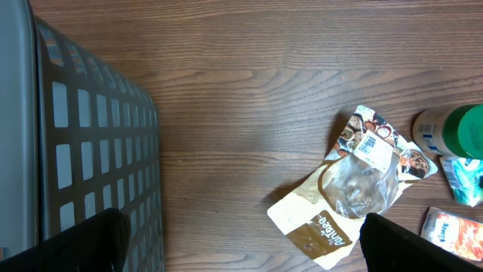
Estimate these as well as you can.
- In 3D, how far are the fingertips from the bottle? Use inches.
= 12.7
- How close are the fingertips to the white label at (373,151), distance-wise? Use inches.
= 11.2
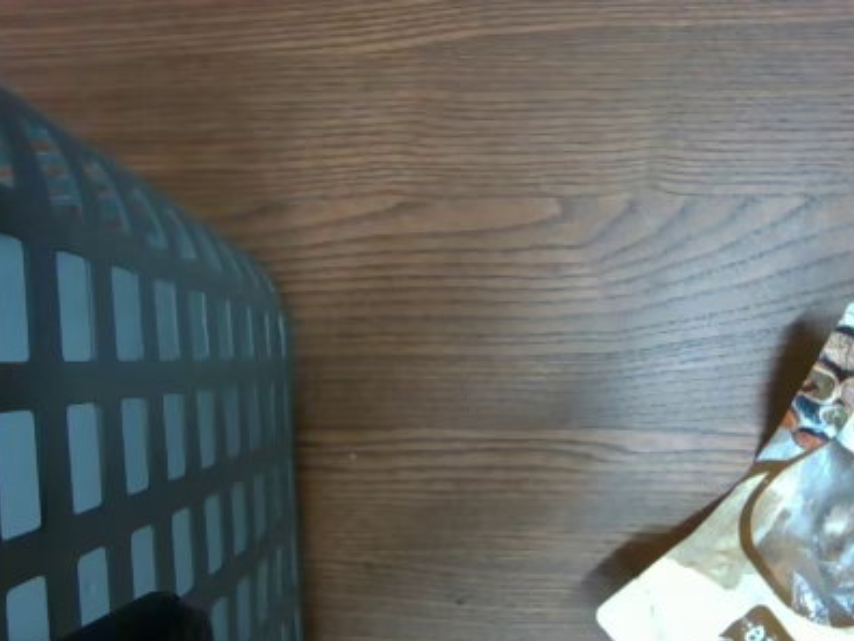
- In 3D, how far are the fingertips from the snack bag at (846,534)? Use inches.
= 11.0
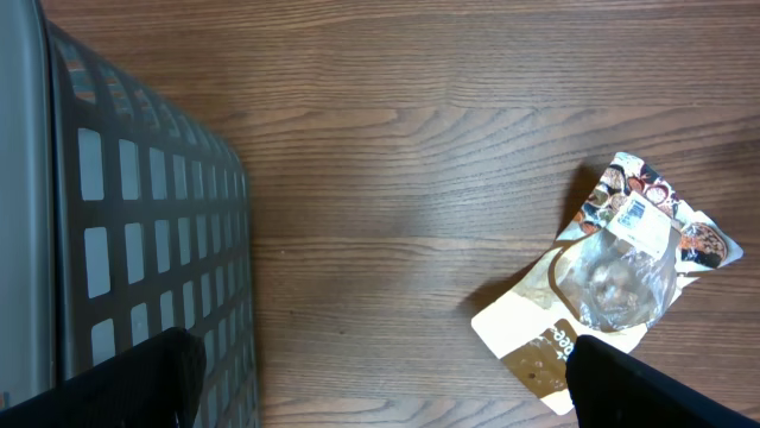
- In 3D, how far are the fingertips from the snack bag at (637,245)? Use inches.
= 11.0
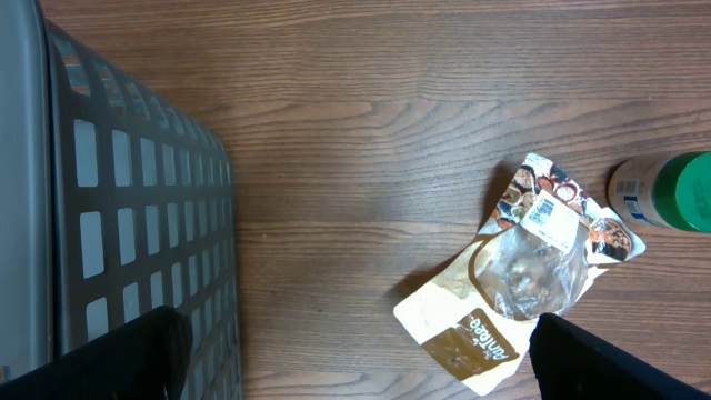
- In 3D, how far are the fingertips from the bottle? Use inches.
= 12.6
